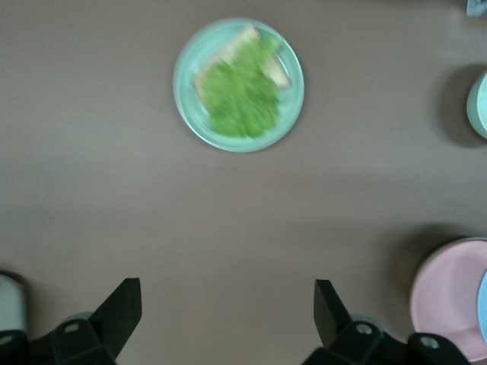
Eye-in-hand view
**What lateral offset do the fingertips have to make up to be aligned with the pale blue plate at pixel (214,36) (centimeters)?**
3.9 centimeters left.

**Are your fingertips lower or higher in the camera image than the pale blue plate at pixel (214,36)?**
Lower.

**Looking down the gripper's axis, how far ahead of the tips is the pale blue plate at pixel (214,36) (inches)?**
12.2 inches.

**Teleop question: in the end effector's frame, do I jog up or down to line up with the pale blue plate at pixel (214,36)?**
Up.

